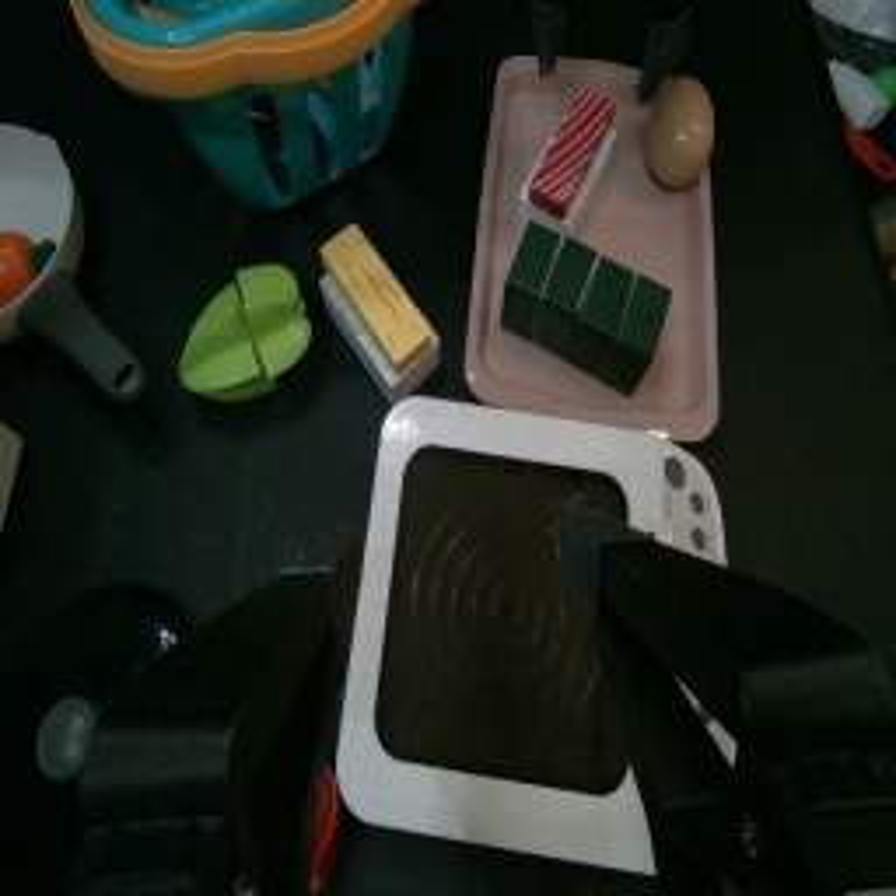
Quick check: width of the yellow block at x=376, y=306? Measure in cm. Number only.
4.1
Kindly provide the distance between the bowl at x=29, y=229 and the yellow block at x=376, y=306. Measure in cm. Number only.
24.7
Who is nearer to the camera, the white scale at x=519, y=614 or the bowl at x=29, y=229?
white scale
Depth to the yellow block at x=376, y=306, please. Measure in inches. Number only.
12.3
